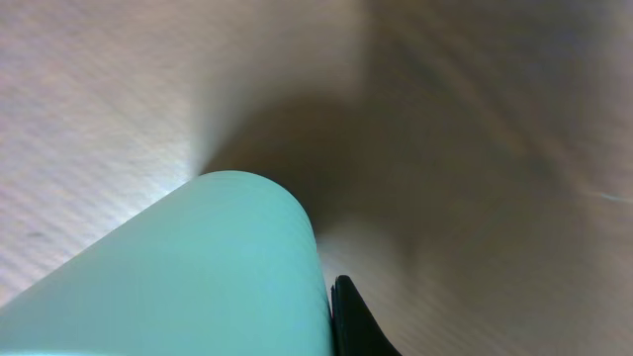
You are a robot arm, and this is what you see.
<question>Camera distance of the point at (x=4, y=69)? Give it in centimeters. Round it.</question>
<answer>12 cm</answer>
<question>Camera distance of the point at (x=530, y=306)? Give it in centimeters. Round it.</question>
<answer>15 cm</answer>
<question>Camera distance of the point at (x=325, y=138)? Give it in centimeters. Round it.</question>
<answer>14 cm</answer>
<question>Camera distance of the point at (x=140, y=180)? Give it in centimeters. Round it.</question>
<answer>13 cm</answer>
<question>Camera distance of the point at (x=604, y=194)? Give it in centimeters. Round it.</question>
<answer>15 cm</answer>
